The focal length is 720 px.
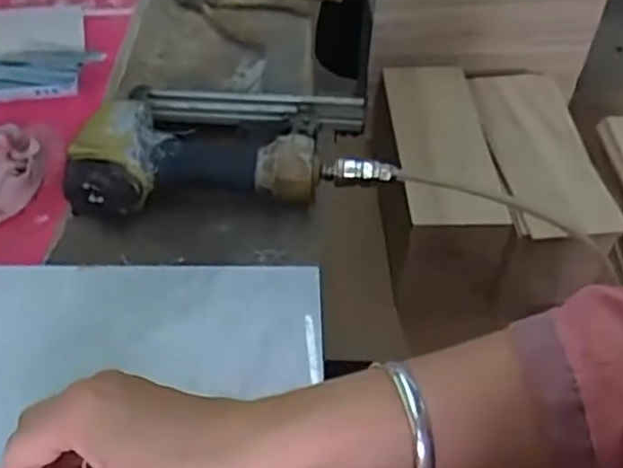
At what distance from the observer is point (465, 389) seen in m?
0.341

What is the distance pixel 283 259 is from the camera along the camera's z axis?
1.819 ft

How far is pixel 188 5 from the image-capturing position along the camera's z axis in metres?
0.803

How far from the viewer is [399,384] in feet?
1.125

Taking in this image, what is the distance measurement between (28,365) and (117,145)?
0.176 meters

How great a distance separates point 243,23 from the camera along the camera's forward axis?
0.773 meters

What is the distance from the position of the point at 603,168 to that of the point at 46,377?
30.91 inches

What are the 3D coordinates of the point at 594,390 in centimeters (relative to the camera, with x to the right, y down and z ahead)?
(12.2, 6.8, 33.0)

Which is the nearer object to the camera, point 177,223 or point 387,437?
point 387,437

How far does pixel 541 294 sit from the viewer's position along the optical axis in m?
0.878

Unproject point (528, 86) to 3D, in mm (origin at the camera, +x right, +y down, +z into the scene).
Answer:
(282, -193, 981)

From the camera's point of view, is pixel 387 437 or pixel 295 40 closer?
pixel 387 437

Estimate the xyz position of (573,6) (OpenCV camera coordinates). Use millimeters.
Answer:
(320, -280, 927)

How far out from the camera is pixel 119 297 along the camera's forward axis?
0.500 m

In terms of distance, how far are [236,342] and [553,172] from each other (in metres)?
0.487

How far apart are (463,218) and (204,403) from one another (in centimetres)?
47.3

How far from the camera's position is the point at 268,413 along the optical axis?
319mm

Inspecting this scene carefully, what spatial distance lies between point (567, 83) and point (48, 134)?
2.263 feet

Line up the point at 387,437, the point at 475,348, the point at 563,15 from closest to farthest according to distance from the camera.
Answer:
the point at 387,437 → the point at 475,348 → the point at 563,15

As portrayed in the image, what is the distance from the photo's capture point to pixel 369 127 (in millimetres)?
1056

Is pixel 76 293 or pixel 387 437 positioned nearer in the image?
pixel 387 437

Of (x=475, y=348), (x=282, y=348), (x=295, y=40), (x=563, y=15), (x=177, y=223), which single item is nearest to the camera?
(x=475, y=348)

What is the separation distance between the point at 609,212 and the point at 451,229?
0.175 meters
